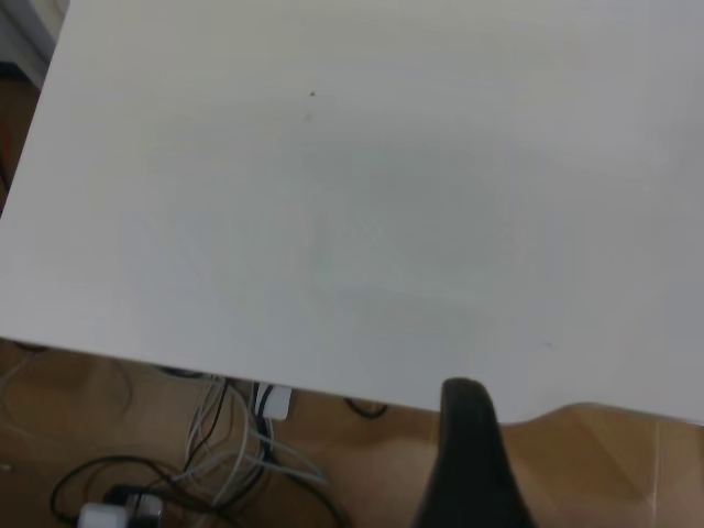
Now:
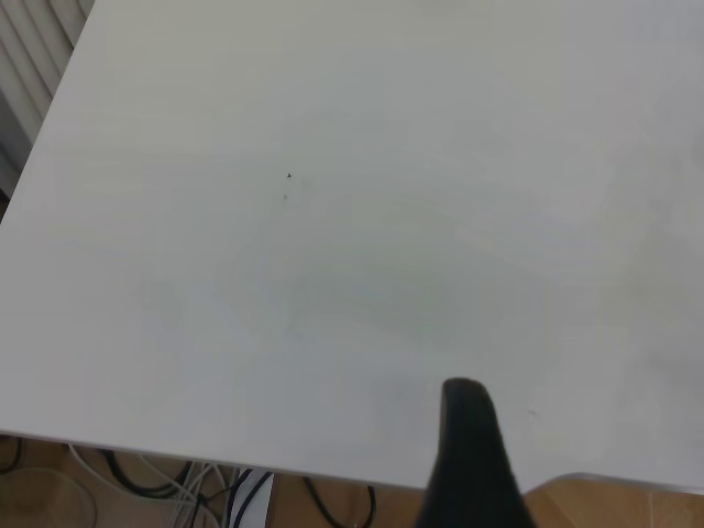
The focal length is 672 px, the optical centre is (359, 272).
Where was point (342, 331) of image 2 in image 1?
[361, 259]
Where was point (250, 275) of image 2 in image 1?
[271, 199]
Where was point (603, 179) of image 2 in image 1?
[638, 102]
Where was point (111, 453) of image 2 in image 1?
hidden
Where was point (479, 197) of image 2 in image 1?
[506, 120]
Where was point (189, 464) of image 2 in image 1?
hidden
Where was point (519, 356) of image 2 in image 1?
[535, 288]
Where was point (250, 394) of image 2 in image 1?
[271, 318]
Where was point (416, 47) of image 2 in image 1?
out of view
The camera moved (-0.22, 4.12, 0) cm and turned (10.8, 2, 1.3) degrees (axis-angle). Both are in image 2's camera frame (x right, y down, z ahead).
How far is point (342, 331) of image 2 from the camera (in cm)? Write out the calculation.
In image 1: (361, 259)
Lens distortion: small
Without the rotation = (361, 259) rotated by (-10.8, -2, -1.3) degrees = (338, 387)
Disparity in y = 387 - 331 = 56 px
Pixels from centre = 387 - 272 = 115 px
Depth = (focal length * move down - pixels from centre * move ahead) / disparity = (672 * 4.12 - 115 * 0) / 56 = (2768.64 - 0) / 56 = 2768.64 / 56 = 49.4 cm
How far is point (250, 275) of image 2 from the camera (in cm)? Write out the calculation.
In image 1: (271, 199)
Lens distortion: small
Without the rotation = (271, 199) rotated by (-10.8, -2, -1.3) degrees = (247, 328)
Disparity in y = 328 - 275 = 53 px
Pixels from centre = 328 - 272 = 56 px
Depth = (focal length * move down - pixels from centre * move ahead) / disparity = (672 * 4.12 - 56 * 0) / 53 = (2768.64 - 0) / 53 = 2768.64 / 53 = 52.2 cm
